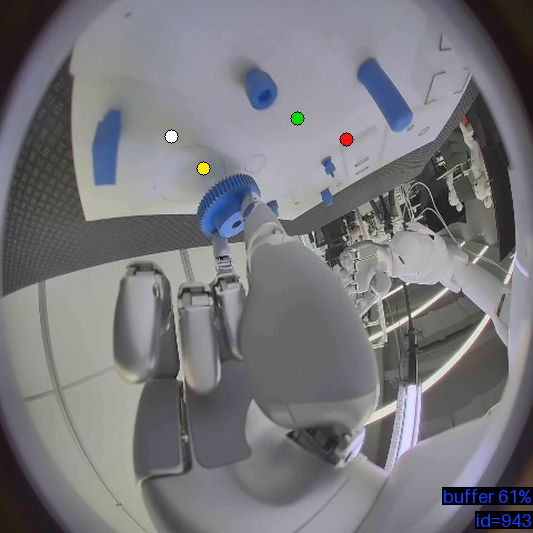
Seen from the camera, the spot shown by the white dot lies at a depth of 7 cm.
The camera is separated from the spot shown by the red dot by 14 cm.
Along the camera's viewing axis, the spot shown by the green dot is 10 cm out.
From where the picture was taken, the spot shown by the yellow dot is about 12 cm away.
